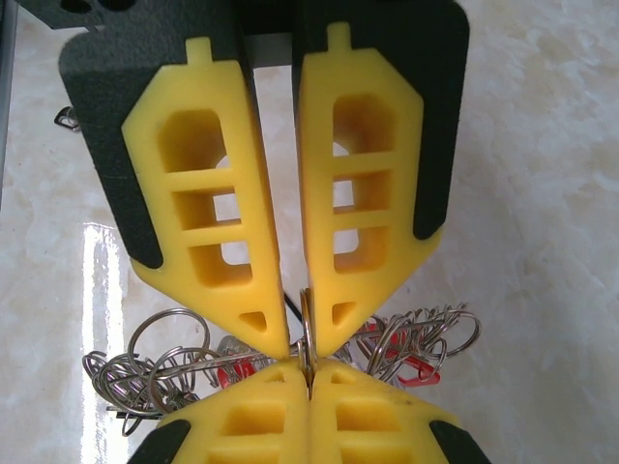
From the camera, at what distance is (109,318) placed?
246 mm

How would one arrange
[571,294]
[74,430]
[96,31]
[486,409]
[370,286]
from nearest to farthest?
[96,31] → [370,286] → [74,430] → [486,409] → [571,294]

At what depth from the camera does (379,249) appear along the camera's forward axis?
77 mm

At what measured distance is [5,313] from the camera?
24.0 centimetres

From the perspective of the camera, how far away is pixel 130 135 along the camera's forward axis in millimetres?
60

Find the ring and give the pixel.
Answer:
[307,324]

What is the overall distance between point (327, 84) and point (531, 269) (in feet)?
0.955

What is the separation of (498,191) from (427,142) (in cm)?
28.4

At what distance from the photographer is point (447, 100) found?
0.207ft

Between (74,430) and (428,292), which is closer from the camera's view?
(74,430)

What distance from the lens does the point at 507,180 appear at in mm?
320

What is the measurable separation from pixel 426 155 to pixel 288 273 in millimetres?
211

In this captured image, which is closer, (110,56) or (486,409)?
(110,56)

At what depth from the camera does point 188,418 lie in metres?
0.065

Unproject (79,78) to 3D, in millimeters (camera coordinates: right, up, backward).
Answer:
(-34, 24, -56)

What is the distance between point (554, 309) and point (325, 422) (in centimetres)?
28.4

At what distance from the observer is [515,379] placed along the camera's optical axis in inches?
10.23

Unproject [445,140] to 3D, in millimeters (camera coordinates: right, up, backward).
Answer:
(24, 17, -66)
